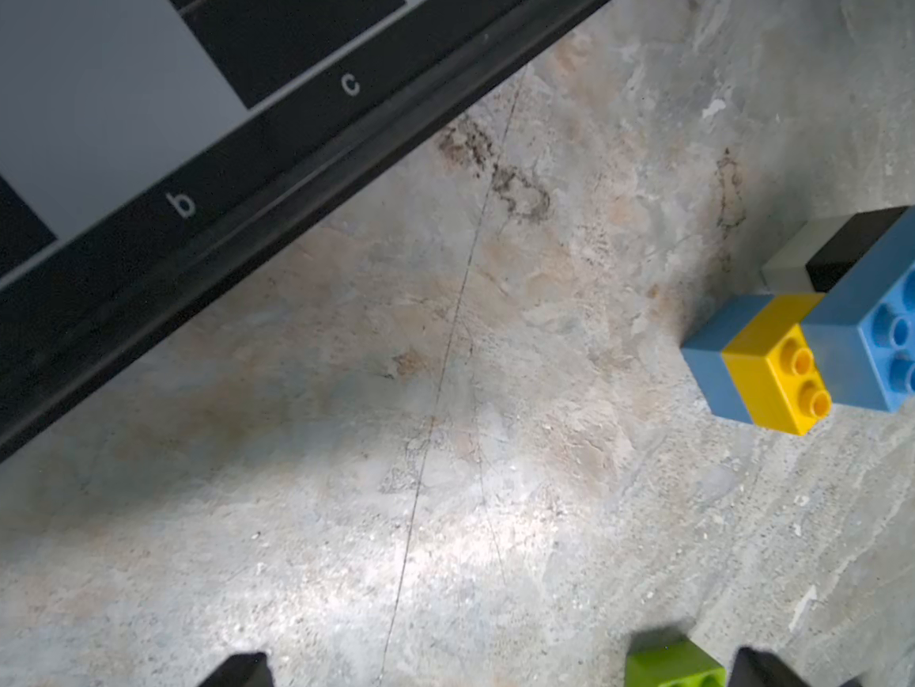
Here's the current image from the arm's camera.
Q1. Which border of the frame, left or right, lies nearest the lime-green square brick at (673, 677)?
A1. Right

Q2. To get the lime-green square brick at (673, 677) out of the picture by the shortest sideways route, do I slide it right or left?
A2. Right

